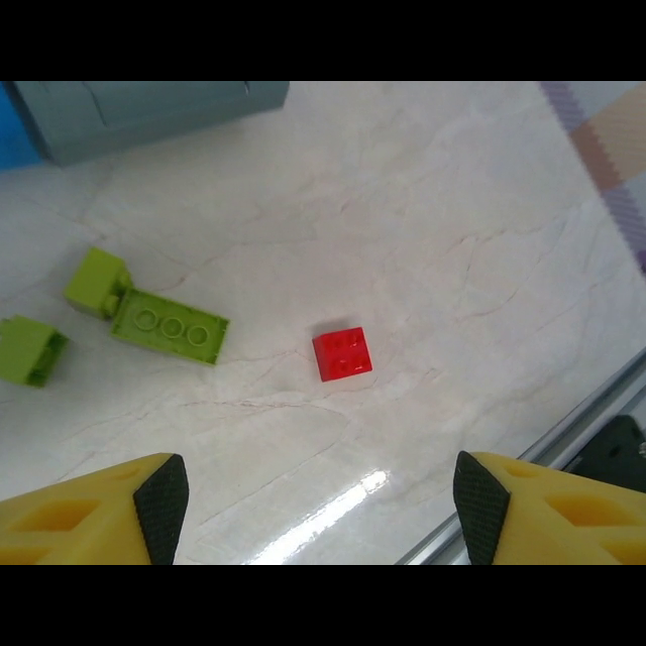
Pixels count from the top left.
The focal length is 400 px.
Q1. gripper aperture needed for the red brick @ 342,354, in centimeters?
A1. 3.6 centimetres

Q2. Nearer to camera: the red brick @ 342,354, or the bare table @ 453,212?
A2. the red brick

